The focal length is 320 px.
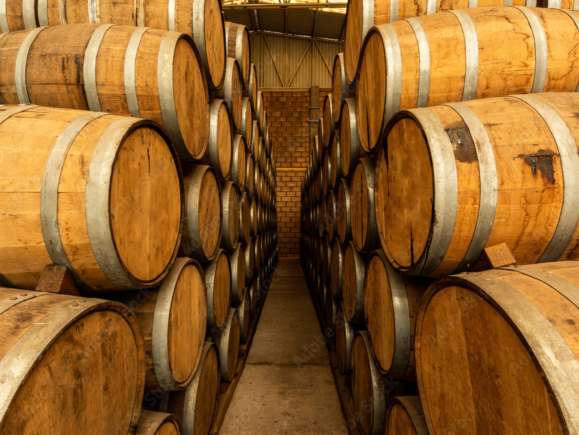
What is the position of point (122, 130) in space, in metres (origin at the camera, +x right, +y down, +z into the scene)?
(-0.67, -0.35, 1.26)

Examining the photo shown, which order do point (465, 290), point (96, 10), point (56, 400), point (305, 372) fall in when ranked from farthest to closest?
point (305, 372) > point (96, 10) > point (465, 290) > point (56, 400)

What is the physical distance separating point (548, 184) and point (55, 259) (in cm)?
186

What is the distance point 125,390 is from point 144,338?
1.22 ft

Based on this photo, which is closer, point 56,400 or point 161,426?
point 56,400

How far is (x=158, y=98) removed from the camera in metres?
1.76

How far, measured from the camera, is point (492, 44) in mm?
1745

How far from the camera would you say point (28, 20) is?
2179 millimetres

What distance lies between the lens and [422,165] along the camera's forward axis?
1.43 m

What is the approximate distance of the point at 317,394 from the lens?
3.30 meters

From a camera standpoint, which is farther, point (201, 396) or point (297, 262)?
point (297, 262)

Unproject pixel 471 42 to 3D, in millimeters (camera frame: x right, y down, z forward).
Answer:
(975, -935, 1753)

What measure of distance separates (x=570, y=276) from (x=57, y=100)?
2385mm

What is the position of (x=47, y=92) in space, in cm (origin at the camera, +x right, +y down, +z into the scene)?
(-133, -69, 173)

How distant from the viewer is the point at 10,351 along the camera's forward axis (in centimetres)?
75

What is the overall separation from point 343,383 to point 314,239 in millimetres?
3596

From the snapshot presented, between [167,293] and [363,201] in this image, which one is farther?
[363,201]

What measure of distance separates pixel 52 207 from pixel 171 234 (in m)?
0.69

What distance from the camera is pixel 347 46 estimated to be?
10.3 feet

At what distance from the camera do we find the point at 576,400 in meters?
0.69

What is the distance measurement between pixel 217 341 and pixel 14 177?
7.29ft

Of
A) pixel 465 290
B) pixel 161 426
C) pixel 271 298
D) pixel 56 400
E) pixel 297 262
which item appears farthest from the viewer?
pixel 297 262

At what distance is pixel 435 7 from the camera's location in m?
2.26
